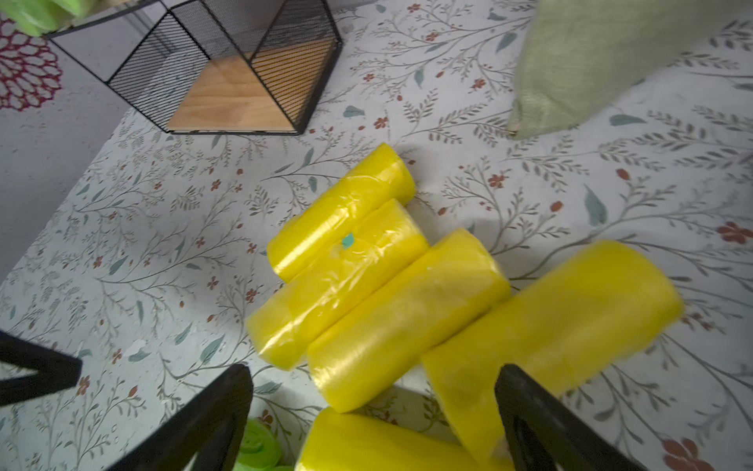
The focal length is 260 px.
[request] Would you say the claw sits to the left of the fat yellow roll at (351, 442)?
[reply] No
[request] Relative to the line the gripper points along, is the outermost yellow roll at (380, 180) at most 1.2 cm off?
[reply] No
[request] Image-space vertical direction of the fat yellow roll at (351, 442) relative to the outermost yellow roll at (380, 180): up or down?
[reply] Down
